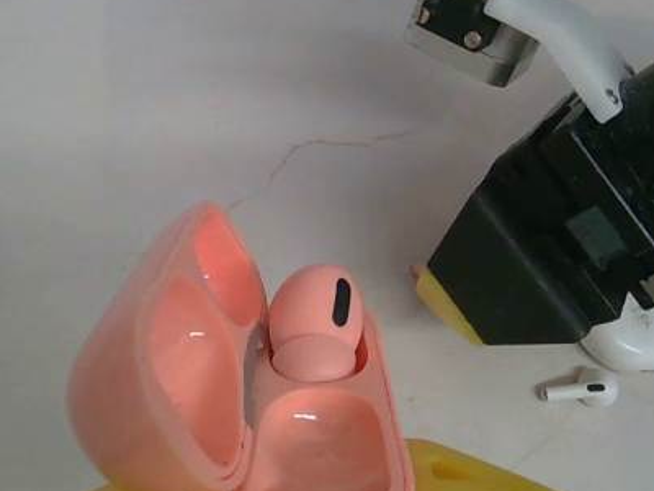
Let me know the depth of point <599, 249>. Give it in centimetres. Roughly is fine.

About 19cm

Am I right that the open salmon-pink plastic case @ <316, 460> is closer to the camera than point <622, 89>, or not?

Yes

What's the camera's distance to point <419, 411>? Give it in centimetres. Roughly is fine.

About 25cm

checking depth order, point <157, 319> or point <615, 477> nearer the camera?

Point <157, 319>

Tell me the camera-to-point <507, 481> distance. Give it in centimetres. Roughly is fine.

About 7cm

